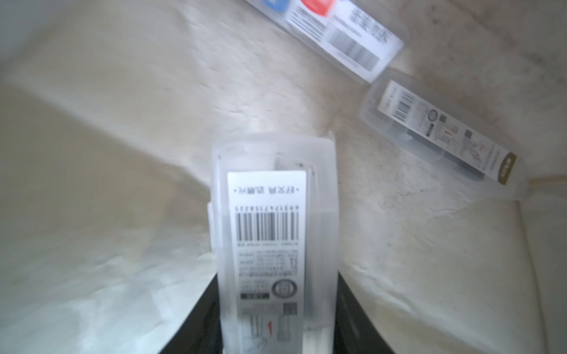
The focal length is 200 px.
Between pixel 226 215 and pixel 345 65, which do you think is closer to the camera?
pixel 226 215

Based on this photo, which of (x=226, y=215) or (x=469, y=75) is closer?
(x=226, y=215)

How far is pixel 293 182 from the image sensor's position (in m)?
0.07

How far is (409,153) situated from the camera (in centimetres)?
16.4

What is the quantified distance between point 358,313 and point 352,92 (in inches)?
5.57

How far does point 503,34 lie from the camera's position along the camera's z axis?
156 millimetres

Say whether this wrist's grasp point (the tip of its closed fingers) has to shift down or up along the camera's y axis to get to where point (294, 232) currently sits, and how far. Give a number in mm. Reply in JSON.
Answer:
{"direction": "up", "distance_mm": 32}

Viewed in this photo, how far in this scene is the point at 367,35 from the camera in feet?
0.45

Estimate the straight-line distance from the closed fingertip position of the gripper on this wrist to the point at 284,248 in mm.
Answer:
36

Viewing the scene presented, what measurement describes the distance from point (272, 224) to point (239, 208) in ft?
0.04

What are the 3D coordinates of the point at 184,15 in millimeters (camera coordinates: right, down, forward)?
(-65, -103, 139)

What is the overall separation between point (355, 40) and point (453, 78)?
0.09m

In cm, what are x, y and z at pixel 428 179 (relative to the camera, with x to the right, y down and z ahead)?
(12.8, 0.5, 16.8)

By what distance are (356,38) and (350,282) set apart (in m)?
0.20

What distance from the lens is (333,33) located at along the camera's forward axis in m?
0.14

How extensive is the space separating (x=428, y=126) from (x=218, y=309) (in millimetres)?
184

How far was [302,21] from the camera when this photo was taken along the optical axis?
0.14 metres

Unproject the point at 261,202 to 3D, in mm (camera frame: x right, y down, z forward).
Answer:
(-6, 9, 67)

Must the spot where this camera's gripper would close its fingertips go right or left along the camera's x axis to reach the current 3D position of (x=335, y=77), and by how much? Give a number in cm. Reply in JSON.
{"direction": "right", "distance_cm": 4.4}

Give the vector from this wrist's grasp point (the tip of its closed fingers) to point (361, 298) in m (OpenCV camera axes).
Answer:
(0.088, 0.072, 0.113)

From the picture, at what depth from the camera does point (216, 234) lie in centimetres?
7.0

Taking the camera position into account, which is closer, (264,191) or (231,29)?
(264,191)

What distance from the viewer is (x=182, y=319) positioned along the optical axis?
0.18 m

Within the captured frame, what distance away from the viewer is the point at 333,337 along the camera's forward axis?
0.08 m

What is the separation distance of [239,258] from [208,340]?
0.03m
